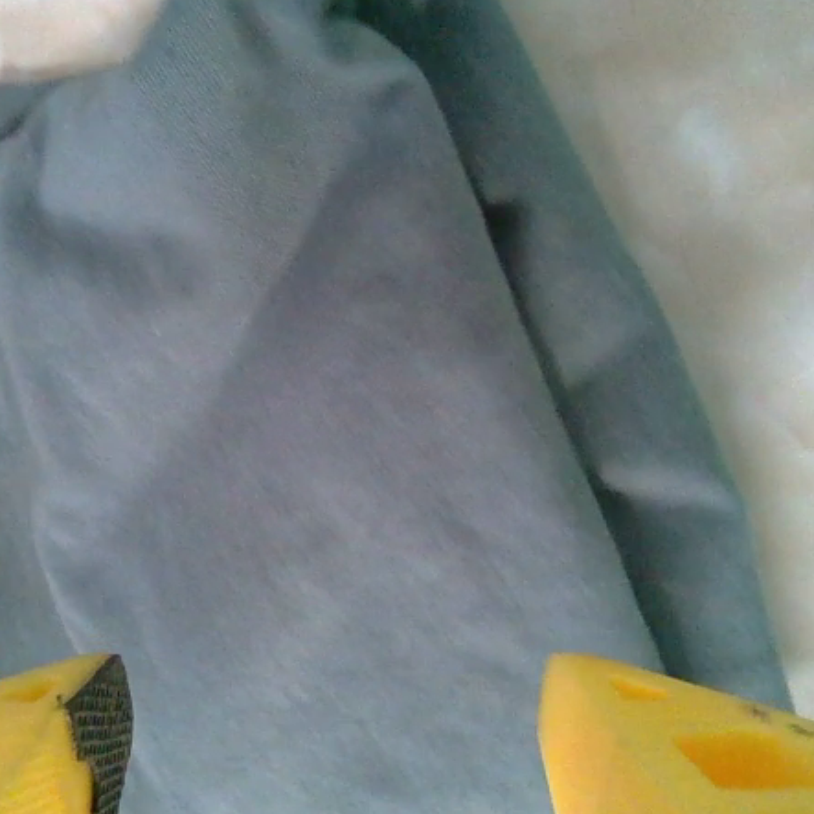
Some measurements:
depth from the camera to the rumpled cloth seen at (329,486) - 14.3 cm
